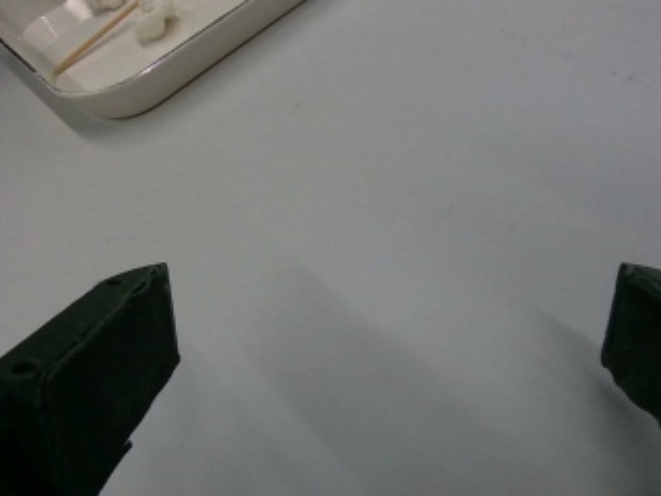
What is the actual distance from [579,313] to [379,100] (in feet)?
0.331

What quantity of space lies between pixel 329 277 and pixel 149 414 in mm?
58

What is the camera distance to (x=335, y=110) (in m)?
0.167

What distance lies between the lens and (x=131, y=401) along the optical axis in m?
0.074

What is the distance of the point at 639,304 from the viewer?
0.073 m

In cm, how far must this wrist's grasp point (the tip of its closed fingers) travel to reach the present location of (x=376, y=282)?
1.2

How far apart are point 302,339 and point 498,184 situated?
73mm

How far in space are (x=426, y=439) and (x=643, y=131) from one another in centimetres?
11.3

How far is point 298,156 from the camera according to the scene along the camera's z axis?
0.158 m

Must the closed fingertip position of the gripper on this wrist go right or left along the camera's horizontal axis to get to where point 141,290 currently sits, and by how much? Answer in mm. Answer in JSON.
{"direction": "left", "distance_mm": 45}

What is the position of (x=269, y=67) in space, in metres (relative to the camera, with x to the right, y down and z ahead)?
(-0.026, -0.077, 0.192)

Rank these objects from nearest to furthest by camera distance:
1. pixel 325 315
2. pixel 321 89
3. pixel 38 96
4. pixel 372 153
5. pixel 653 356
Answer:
pixel 653 356
pixel 325 315
pixel 372 153
pixel 321 89
pixel 38 96

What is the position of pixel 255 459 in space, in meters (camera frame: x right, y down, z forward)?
(-0.017, 0.049, 0.104)

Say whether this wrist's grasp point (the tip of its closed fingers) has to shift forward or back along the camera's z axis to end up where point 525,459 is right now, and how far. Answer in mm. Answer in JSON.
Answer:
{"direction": "back", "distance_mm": 20}

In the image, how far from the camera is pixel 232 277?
134 mm

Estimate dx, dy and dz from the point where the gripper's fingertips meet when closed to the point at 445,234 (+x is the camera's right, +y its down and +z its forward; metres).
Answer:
(0.020, -0.010, 0.015)

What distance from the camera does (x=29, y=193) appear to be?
17.7 centimetres

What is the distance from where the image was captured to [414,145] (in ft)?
0.488

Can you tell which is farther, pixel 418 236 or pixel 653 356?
pixel 418 236

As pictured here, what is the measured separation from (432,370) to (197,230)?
0.285ft

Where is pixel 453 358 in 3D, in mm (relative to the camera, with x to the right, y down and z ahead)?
(30, 27, 107)

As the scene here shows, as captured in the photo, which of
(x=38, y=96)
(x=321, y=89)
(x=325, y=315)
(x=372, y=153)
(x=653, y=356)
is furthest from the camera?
(x=38, y=96)

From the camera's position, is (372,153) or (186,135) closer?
(372,153)

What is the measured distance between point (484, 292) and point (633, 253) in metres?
0.039

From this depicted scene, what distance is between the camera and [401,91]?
0.165 metres

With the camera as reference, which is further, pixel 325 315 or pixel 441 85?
pixel 441 85

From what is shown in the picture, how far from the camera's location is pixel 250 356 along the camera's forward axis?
0.390 feet
